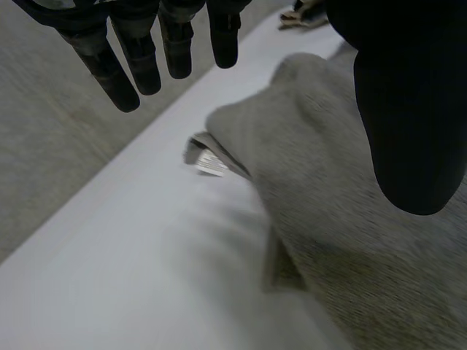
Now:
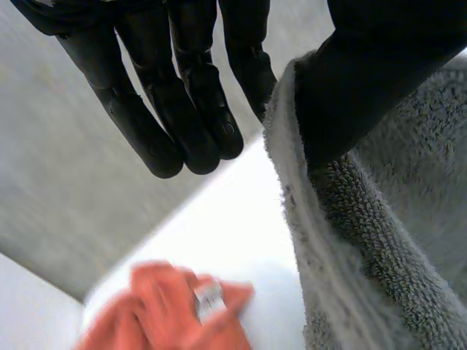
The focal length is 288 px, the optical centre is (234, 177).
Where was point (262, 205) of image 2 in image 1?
[98, 240]
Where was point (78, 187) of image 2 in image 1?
out of view
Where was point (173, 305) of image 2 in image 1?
out of view
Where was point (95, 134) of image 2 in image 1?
out of view
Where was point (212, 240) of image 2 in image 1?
[27, 299]
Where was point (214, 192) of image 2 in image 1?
[56, 225]
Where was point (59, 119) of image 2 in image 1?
out of view
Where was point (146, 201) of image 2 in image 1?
out of view
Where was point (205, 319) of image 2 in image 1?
out of view
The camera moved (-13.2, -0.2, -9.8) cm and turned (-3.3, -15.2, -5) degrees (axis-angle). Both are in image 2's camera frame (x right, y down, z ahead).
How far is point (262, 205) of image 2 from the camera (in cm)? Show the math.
Match in image 1: (98, 240)
Lens distortion: small
With the camera's turn undone = (98, 240) rotated by (3.3, 15.2, 5) degrees = (180, 210)
Disparity in x = 180 − 262 = -82 px
Pixels from centre = 180 − 234 = -54 px
Depth = (focal length × move right − pixels from centre × move ahead) ÷ disparity = (288 × (-13.2) − (-54) × (-9.8)) ÷ (-82) = (-3801.6 − 529.2) ÷ (-82) = -4330.8 ÷ (-82) = 52.8 cm
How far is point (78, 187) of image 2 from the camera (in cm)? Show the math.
Match in image 1: out of view, so can't triangulate
Depth by eye ≈ 63.1 cm
